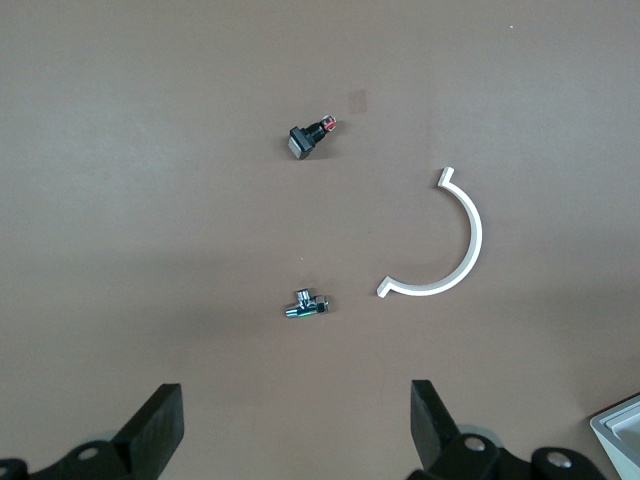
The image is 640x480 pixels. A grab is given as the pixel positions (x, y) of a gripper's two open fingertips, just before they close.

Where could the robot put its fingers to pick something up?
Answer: [[299, 282], [311, 321]]

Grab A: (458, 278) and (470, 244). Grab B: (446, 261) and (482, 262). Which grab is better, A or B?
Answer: B

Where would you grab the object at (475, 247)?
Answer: [[456, 255], [476, 265]]

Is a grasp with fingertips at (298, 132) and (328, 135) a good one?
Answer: No

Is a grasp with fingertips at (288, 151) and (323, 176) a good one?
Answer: No

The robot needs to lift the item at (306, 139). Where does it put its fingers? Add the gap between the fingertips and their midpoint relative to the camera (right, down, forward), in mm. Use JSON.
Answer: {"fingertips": [[300, 118], [325, 151]], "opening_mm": 53, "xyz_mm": [-13, -141, 502]}

